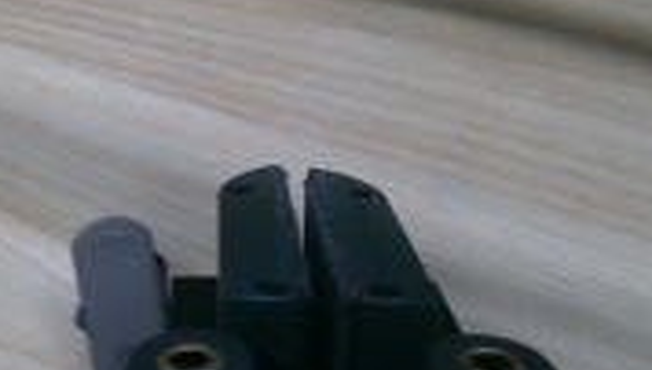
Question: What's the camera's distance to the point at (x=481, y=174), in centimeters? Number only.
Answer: 14.0

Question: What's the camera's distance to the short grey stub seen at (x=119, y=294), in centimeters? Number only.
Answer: 9.3

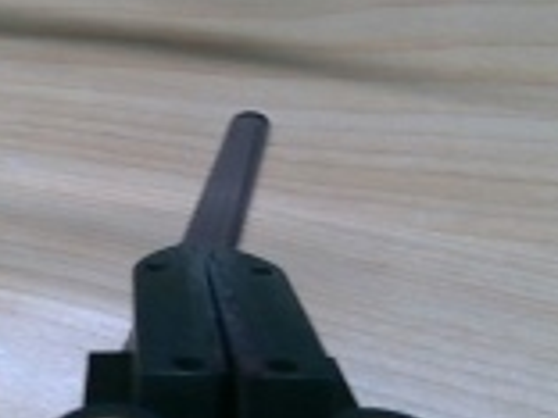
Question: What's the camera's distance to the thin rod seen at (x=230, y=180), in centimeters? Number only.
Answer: 16.0

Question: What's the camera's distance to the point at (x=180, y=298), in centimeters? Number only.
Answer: 9.2

